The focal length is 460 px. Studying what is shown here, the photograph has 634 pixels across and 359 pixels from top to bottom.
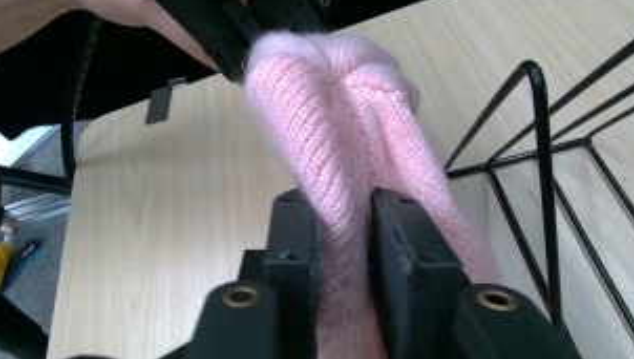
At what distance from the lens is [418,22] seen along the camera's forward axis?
0.406 meters

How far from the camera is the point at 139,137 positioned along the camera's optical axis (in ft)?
1.330

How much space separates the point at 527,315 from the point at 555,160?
0.267 metres

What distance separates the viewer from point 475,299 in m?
0.069

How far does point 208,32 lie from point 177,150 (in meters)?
0.208

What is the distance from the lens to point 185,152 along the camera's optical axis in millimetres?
382

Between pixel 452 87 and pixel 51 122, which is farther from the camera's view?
pixel 51 122

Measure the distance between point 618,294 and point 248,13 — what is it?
0.235 metres

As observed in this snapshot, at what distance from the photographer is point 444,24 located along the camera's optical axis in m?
0.397

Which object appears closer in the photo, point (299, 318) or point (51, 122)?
point (299, 318)

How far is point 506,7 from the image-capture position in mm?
390

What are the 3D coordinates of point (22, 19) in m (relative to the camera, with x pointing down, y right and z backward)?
(-0.097, -0.179, -0.270)

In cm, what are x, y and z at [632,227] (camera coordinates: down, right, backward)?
(2.8, 17.9, -26.5)

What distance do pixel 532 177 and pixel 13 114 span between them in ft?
4.497

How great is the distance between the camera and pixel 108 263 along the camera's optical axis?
13.23 inches

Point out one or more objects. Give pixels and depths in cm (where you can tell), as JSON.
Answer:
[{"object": "cloth", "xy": [341, 129]}, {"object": "rack", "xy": [607, 200], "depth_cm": 27.8}]

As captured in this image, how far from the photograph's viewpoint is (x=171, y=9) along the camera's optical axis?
191 millimetres
